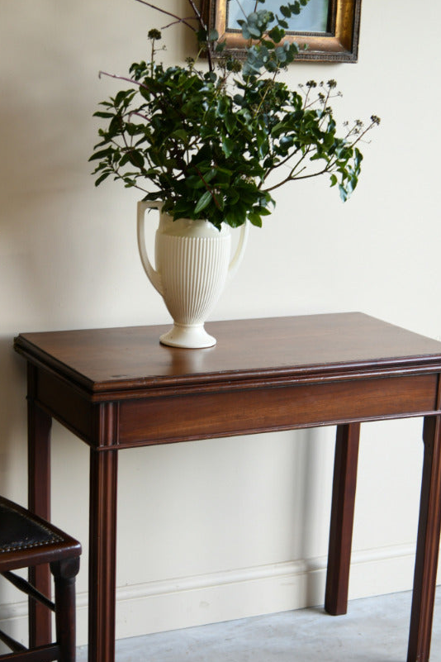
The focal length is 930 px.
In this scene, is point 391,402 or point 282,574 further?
point 282,574

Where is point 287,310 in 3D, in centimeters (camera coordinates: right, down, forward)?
(19, -6, 259)

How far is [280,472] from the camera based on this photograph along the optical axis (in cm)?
265

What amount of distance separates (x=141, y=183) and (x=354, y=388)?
74 centimetres

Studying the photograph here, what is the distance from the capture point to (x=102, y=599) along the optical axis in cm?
196

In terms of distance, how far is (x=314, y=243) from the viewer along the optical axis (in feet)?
8.45

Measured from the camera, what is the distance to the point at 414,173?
2.66 m

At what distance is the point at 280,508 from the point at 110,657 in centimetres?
82

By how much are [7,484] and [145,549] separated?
1.41ft

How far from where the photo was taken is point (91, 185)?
229cm

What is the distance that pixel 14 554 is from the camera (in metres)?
1.76

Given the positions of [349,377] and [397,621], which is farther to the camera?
[397,621]

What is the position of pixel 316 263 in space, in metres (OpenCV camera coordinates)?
(0.27, -0.19, 2.59)

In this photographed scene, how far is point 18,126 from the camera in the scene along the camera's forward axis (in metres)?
2.19

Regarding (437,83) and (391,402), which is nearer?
(391,402)

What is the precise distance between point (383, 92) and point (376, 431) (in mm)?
968

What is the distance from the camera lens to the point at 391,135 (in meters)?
2.60

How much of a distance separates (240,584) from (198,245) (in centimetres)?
108

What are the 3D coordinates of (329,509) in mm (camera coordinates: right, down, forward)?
(320, 526, 2739)

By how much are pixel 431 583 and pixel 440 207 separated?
106cm

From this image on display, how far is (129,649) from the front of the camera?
2.44 metres
